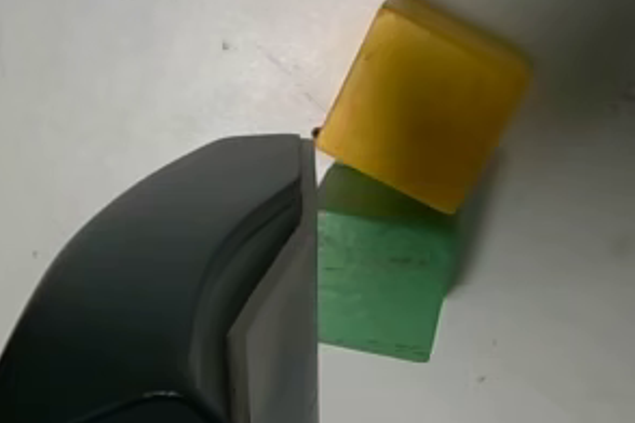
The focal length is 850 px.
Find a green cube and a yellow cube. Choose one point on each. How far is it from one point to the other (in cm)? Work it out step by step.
Green cube: pixel (383, 283), depth ≈ 23.0 cm
Yellow cube: pixel (426, 100), depth ≈ 21.1 cm
Offset across the image ≈ 4.7 cm
Depth offset = 23.0 − 21.1 = 1.9 cm
Straight-line distance = √(offset across the image² + depth offset²) = √(4.7² + 1.9²) = 5.1 cm
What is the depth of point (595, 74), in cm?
23.6
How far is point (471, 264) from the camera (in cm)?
26.4
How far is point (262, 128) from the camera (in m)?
0.261
